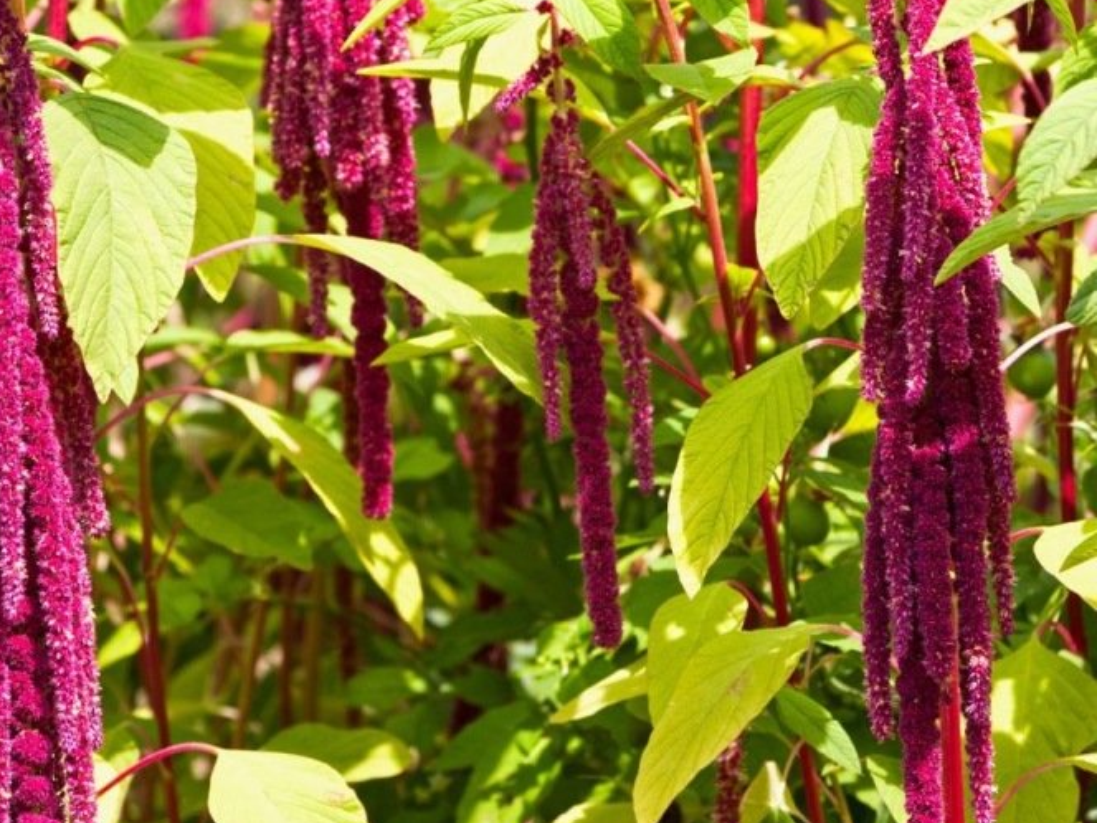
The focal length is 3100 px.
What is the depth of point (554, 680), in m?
1.783
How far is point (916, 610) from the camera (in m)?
1.298
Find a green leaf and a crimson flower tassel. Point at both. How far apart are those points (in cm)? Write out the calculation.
Green leaf: at (118, 225), depth ≈ 132.9 cm
Crimson flower tassel: at (929, 402), depth ≈ 131.0 cm
Gap across the image ≈ 35.3 cm
Depth gap = 132.9 − 131.0 = 1.9 cm
Distance = √(gap across the image² + depth gap²) = √(35.3² + 1.9²) = 35.4 cm
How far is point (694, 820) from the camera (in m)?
1.768
